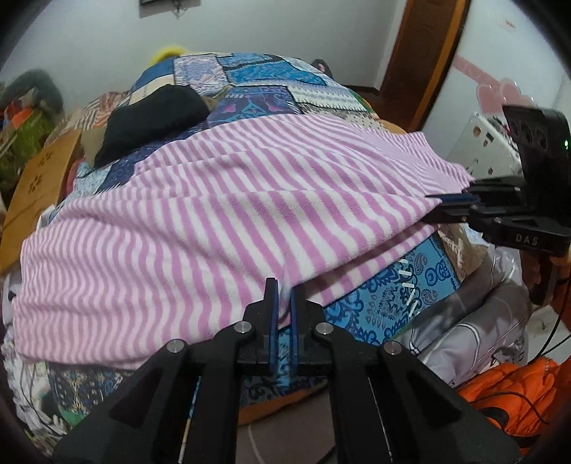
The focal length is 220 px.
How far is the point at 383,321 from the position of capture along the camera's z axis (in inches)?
5.02

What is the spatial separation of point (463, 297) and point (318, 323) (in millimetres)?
212

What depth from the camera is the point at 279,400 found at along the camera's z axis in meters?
0.110

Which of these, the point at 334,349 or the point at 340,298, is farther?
the point at 340,298

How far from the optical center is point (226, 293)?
125 millimetres

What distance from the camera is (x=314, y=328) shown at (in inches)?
3.11

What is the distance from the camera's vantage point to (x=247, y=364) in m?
0.064

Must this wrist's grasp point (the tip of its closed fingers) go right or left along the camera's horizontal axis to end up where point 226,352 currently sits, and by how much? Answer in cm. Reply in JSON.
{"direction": "left", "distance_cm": 2.0}

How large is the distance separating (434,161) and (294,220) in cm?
38.2

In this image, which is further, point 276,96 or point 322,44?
point 322,44

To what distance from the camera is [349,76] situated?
69.25 inches

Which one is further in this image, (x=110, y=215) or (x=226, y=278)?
(x=110, y=215)

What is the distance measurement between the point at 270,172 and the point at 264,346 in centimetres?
15.1

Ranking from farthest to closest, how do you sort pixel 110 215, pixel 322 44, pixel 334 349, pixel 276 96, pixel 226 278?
pixel 322 44 → pixel 276 96 → pixel 110 215 → pixel 226 278 → pixel 334 349

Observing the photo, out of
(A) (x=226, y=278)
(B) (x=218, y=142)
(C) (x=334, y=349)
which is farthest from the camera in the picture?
(B) (x=218, y=142)

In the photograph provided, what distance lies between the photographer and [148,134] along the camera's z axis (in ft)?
1.073

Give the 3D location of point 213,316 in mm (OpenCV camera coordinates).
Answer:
(-43, 50, 117)

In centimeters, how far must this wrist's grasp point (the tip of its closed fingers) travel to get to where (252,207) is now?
6.0

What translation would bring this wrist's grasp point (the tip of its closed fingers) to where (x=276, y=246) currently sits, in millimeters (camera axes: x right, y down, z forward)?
(-6, -25, 7)

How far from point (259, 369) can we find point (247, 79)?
2.315 ft

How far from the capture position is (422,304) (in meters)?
0.139

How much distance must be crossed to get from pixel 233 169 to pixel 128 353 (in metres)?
0.184

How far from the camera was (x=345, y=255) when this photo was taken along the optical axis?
0.127 meters

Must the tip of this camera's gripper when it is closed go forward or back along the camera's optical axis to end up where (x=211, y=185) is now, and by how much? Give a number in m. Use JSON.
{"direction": "forward", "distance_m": 0.064}

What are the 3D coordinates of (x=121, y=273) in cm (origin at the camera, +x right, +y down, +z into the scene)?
(-13.2, 3.4, 13.8)

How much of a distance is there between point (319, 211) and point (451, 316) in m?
0.199

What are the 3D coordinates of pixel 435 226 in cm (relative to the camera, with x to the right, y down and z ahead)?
(13.9, -0.5, 17.0)
